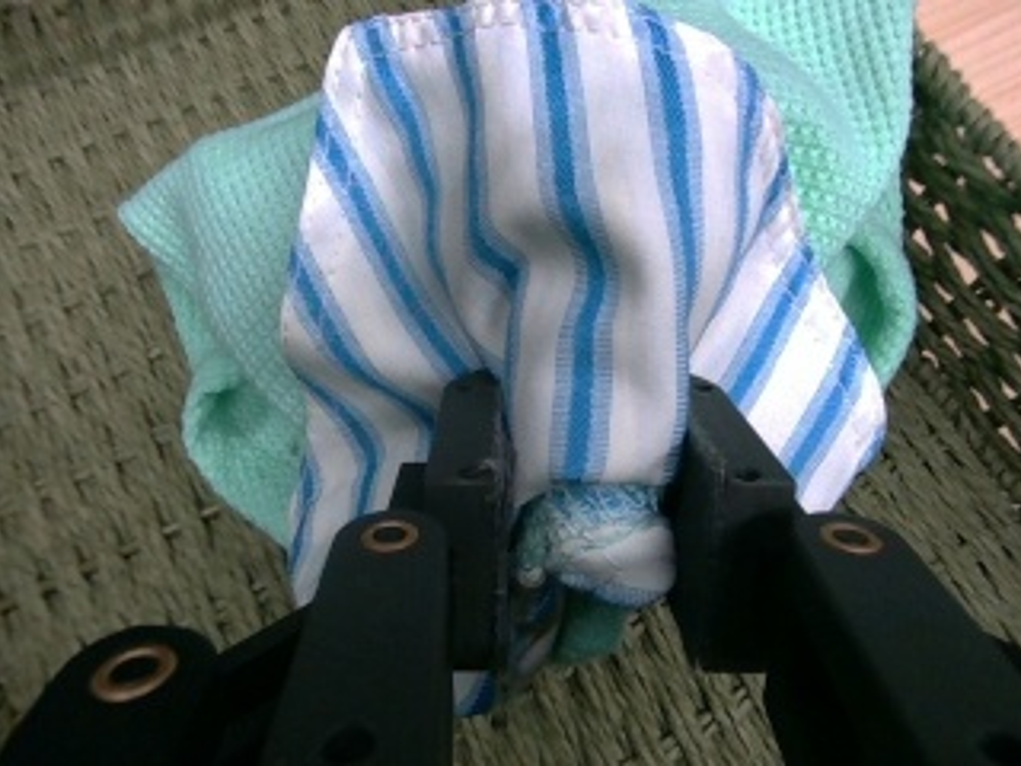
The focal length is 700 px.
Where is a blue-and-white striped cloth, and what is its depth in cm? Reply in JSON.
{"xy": [553, 228], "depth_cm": 8.5}
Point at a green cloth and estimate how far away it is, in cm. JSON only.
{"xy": [208, 215], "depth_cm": 10.9}
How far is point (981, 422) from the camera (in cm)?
18.7
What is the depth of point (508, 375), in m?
0.09
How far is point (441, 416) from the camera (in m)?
0.09
